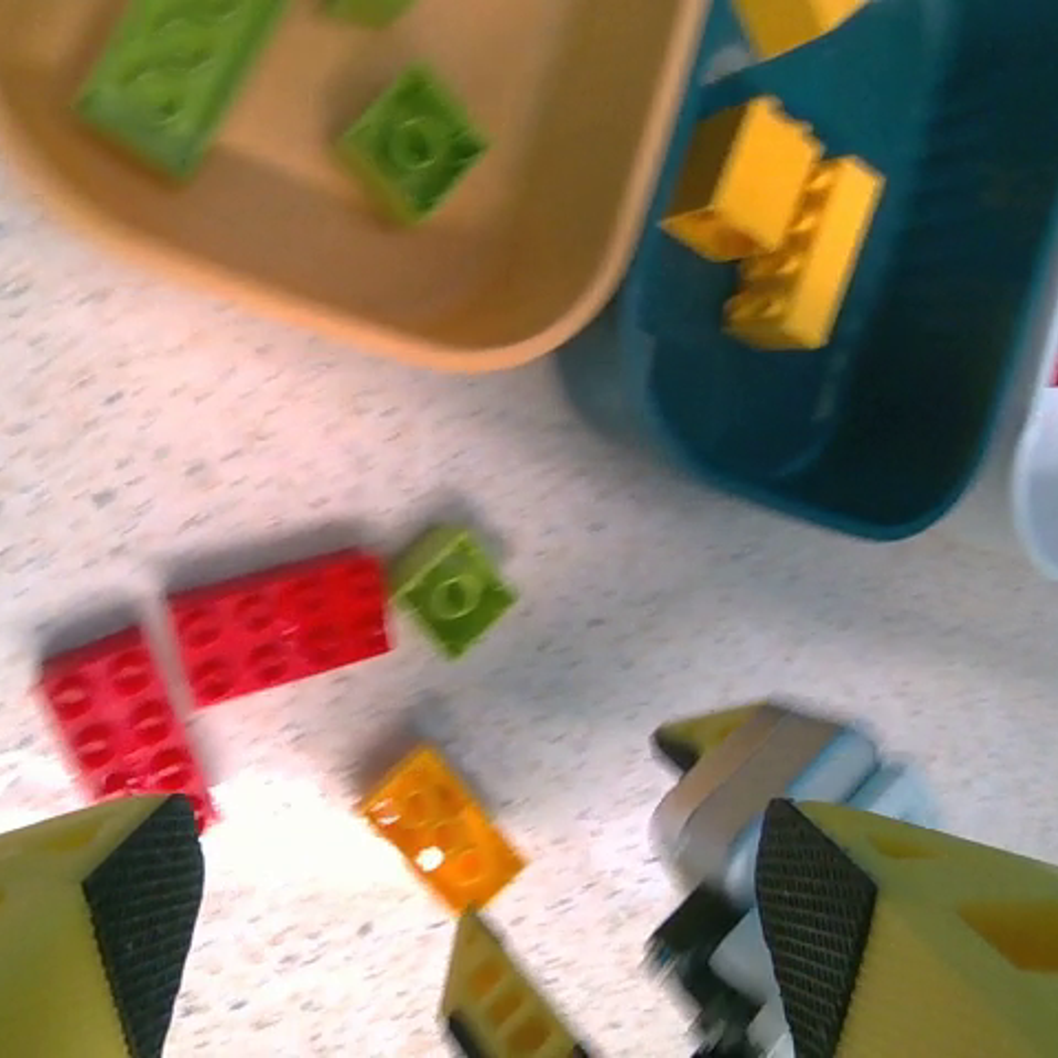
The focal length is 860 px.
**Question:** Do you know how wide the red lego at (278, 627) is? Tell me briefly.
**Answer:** About 3.3 cm, judging by the image.

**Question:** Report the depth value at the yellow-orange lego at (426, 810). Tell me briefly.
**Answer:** Maybe 28.3 cm.

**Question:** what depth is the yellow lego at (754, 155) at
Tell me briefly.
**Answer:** I'd estimate 27.8 cm.

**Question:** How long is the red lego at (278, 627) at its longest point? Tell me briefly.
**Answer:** That's around 6.1 cm.

